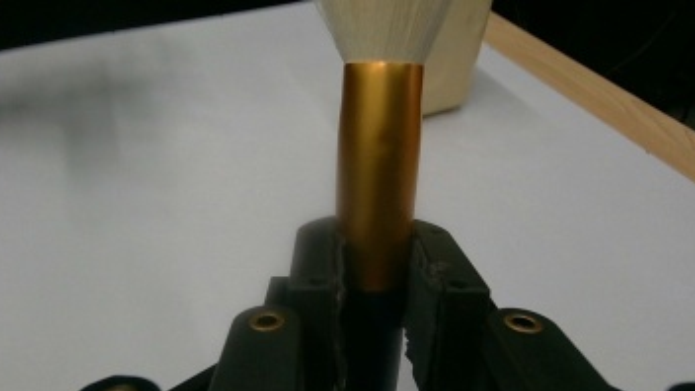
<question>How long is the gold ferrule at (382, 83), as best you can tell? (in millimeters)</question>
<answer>40 mm</answer>
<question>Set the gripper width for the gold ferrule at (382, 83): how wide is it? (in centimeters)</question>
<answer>1.4 cm</answer>
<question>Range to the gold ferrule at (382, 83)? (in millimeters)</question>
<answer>71 mm</answer>
